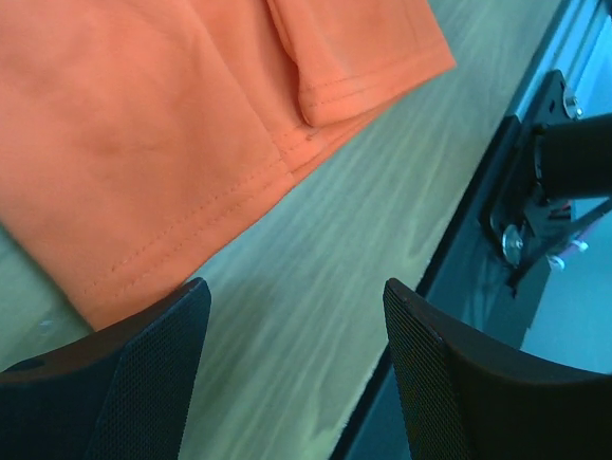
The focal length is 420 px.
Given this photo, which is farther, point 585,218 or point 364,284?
point 585,218

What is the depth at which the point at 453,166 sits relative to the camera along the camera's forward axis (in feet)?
0.890

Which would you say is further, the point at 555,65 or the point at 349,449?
the point at 555,65

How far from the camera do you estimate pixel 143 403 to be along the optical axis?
0.093m

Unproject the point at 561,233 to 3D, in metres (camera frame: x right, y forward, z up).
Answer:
(0.201, 0.319, -0.003)

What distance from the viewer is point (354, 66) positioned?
19.7 cm

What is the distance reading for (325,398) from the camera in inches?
7.66

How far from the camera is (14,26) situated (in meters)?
0.116

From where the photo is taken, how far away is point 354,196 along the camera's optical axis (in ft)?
0.692

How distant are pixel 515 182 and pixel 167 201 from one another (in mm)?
261

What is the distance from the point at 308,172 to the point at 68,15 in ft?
0.343

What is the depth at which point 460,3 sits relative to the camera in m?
0.282

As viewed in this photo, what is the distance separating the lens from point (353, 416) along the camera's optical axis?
0.206 metres

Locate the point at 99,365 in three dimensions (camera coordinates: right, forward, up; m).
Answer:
(-0.038, 0.075, -0.025)

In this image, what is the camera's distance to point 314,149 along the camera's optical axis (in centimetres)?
18.9

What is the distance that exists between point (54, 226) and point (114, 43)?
6.2 centimetres

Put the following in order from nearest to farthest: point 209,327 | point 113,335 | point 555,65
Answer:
1. point 113,335
2. point 209,327
3. point 555,65

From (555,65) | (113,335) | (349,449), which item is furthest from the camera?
(555,65)

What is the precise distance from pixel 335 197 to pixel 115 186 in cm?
10.2

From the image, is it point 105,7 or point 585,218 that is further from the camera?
point 585,218

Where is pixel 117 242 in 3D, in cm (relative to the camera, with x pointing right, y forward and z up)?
(-6.0, 13.3, -0.4)

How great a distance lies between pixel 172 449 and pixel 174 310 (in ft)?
0.124

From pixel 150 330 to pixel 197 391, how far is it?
0.068 m
